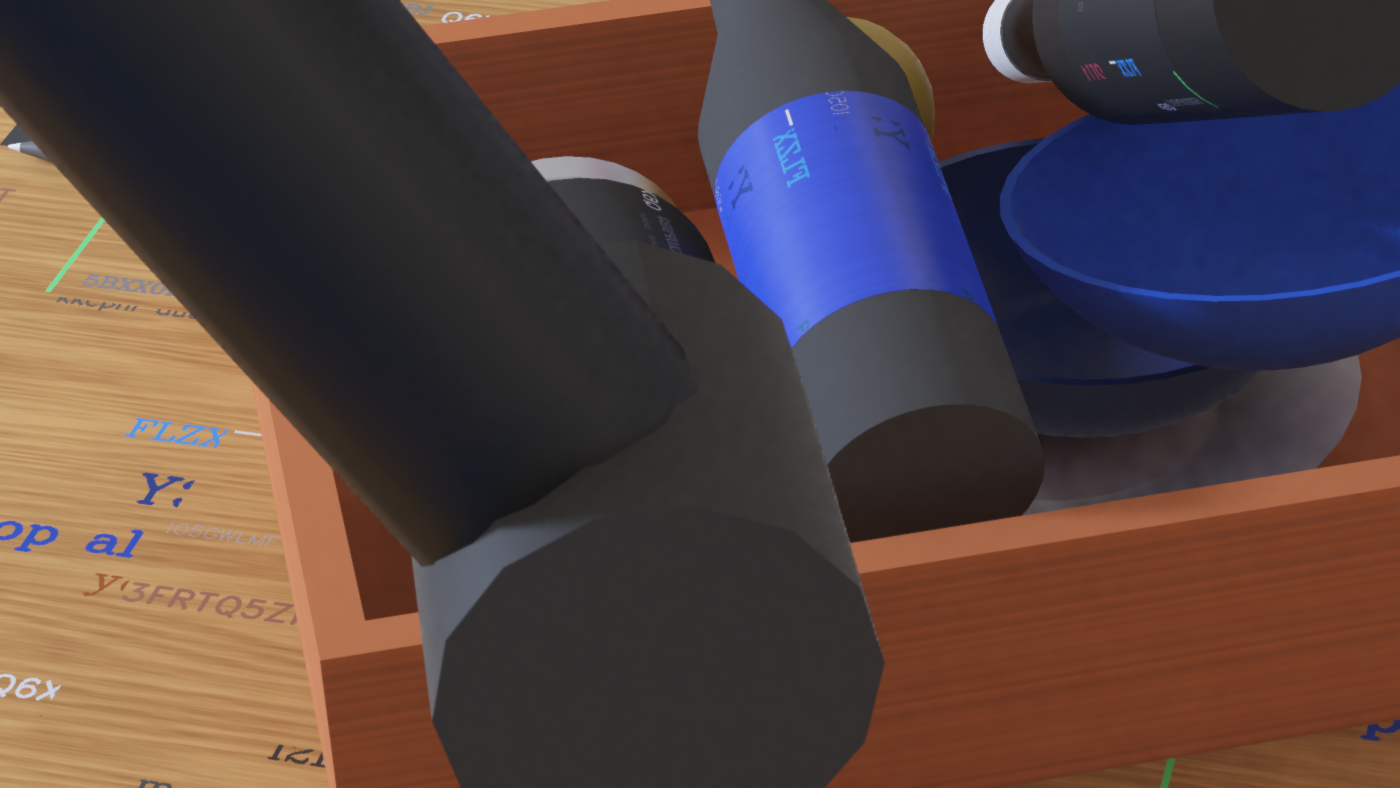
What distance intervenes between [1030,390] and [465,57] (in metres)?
0.221

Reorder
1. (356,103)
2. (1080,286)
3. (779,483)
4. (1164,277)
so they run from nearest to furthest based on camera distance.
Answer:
(356,103), (779,483), (1080,286), (1164,277)

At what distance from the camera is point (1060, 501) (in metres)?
1.008

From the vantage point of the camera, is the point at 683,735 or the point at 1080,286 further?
the point at 1080,286

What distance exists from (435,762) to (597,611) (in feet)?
0.784

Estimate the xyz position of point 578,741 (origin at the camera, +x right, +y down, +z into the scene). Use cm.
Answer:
(-2.2, 6.3, 66.6)

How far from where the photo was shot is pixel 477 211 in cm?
62.9

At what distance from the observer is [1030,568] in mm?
883

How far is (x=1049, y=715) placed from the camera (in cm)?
91.1

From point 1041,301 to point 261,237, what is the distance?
0.503 metres

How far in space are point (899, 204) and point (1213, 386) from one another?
0.118 m

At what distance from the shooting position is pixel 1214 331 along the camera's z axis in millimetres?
937

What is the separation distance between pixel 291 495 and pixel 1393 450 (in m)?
0.321

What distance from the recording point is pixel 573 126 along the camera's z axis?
1124 mm

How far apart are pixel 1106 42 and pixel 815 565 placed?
34.8cm

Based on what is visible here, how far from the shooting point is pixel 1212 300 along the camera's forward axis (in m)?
0.928

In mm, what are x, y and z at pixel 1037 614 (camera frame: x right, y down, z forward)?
(83, 54, 892)

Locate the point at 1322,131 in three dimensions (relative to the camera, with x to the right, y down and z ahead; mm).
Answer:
(178, -75, 1043)

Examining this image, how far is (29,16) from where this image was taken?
1.919ft

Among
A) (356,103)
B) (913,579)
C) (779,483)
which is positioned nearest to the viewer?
(356,103)

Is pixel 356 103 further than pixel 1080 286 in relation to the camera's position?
No

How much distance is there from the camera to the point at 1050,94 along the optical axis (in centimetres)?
115.3
